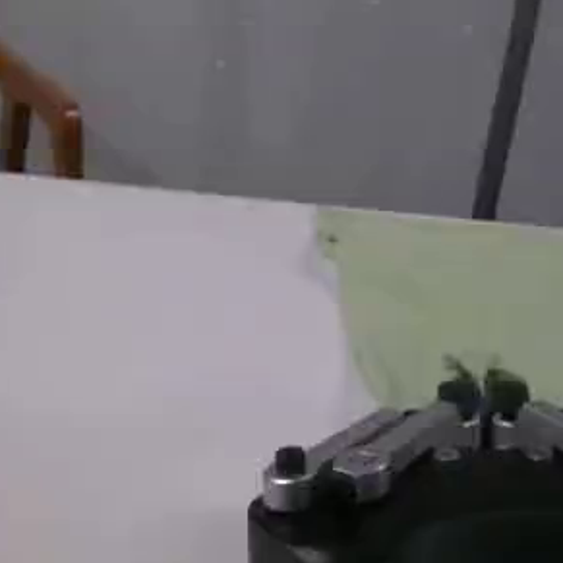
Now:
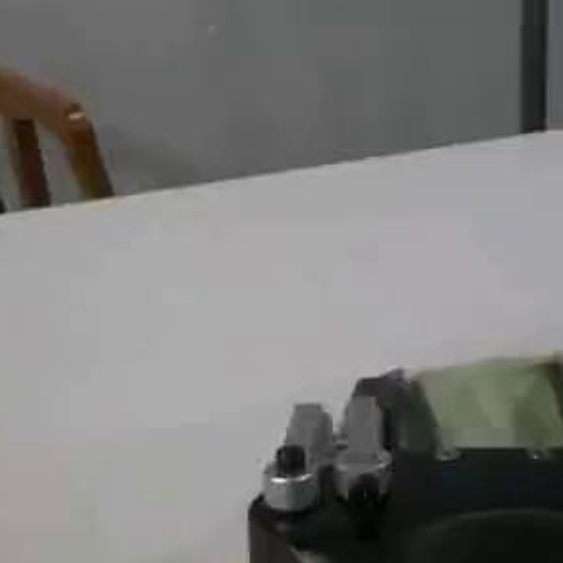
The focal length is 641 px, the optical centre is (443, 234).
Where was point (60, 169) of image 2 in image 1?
[42, 153]
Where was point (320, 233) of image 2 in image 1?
[238, 242]
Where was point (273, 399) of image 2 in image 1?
[165, 333]
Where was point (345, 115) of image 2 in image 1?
[313, 173]
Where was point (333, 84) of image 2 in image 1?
[309, 144]
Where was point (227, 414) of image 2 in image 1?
[129, 334]
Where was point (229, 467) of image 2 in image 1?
[120, 363]
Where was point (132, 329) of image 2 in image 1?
[78, 270]
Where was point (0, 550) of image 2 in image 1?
out of view
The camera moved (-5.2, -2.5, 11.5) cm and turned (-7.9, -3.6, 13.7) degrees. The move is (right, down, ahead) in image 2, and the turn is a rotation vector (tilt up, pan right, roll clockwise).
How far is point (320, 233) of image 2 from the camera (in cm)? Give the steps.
Same point in image 1: (238, 242)
Lens distortion: small
Corrected for the turn = (238, 242) rotated by (7.9, 3.6, -13.7) degrees = (278, 198)
Shift in x = 278 - 320 = -42 px
Pixels from centre = 278 - 443 = -165 px
Depth = (focal length * move right - pixels from centre * move ahead) / shift = (641 * (-5.2) - (-165) * 11.5) / (-42) = (-3333.2 - (-1897.5)) / (-42) = -1435.7 / (-42) = 34.2 cm
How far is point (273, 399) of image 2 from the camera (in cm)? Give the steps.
Same point in image 1: (165, 333)
Lens distortion: small
Corrected for the turn = (165, 333) rotated by (7.9, 3.6, -13.7) degrees = (235, 299)
Shift in y = 299 - 399 = -100 px
Pixels from centre = 299 - 234 = 65 px
Depth = (focal length * move down - pixels from centre * move ahead) / shift = (641 * (-2.5) - 65 * 11.5) / (-100) = (-1602.5 - 747.5) / (-100) = -2350 / (-100) = 23.5 cm
